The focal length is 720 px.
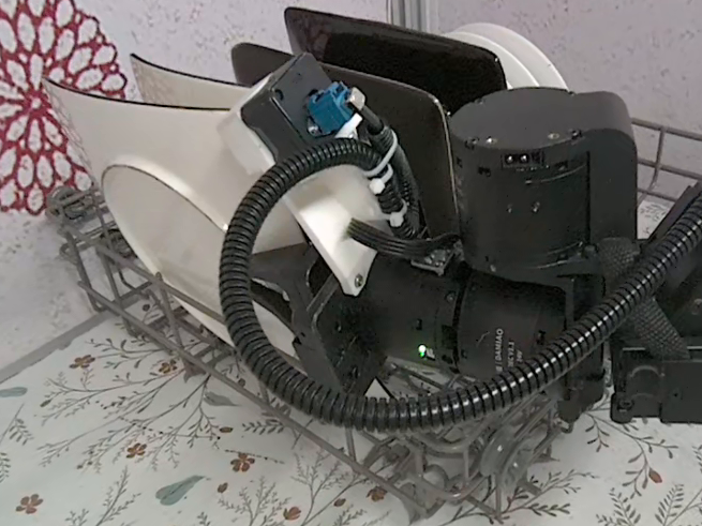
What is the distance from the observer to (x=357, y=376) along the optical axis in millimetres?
359

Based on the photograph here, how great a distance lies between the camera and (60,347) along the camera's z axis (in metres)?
0.64

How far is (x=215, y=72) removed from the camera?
76.8 centimetres

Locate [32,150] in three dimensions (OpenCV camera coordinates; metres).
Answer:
(-0.264, -0.083, 0.651)

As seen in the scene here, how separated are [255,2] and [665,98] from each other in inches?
17.08

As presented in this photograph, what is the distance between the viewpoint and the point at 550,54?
0.84 metres

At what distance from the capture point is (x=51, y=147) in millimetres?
662

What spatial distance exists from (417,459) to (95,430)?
245mm

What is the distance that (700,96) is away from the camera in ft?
2.41

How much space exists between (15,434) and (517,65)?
47.9 centimetres

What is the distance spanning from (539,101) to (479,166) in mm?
42

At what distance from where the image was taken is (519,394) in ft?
0.83

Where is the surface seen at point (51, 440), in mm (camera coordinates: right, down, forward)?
(-219, 126, 543)

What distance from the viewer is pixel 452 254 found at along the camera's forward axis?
33.3cm

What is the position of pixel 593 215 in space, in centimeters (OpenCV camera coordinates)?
(9.4, -1.6, 27.7)

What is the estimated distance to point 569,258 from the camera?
0.28m

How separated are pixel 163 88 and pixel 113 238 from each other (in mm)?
242
